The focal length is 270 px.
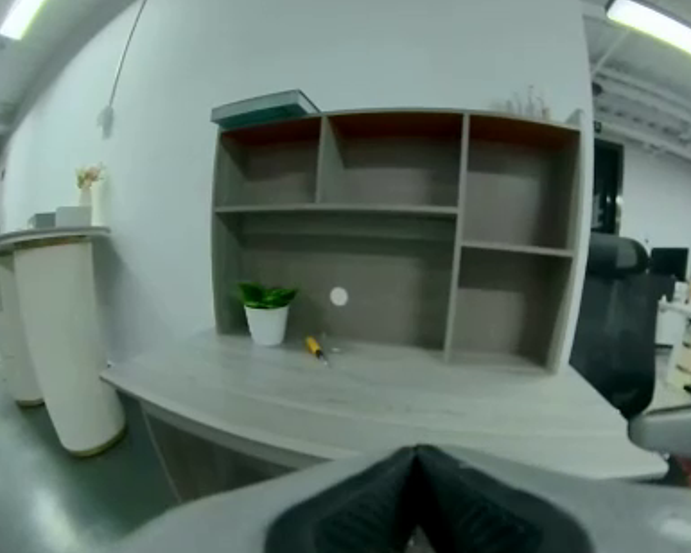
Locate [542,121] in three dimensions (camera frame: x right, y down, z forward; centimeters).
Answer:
(38.6, -34.1, 43.8)

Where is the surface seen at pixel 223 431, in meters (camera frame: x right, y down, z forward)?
(-0.181, 0.211, 0.341)

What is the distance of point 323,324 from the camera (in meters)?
0.761

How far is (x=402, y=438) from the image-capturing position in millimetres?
310

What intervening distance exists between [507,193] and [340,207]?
0.398m

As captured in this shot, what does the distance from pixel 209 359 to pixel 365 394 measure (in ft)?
1.186

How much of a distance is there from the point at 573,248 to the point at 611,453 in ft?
1.321

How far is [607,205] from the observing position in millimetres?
2305

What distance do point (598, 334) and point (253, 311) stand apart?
3.607ft

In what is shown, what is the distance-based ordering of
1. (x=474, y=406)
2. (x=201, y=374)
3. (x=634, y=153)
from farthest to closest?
(x=634, y=153), (x=201, y=374), (x=474, y=406)

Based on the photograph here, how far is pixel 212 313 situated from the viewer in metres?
0.907

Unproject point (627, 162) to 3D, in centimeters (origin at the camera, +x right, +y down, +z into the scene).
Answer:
(316.7, -151.3, 205.7)

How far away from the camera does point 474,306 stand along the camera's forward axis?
2.039 ft

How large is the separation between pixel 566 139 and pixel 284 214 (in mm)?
704

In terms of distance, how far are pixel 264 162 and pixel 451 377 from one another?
29.71 inches

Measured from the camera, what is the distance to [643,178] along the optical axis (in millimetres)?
1981

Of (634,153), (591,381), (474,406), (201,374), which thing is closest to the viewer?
(474,406)

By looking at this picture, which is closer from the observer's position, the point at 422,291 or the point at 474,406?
the point at 474,406

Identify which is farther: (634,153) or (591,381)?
(634,153)

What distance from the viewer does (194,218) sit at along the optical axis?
0.898m

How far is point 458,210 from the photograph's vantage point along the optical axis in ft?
1.671

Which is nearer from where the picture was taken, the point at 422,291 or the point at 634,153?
the point at 422,291

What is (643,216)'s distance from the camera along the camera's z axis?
201.6cm
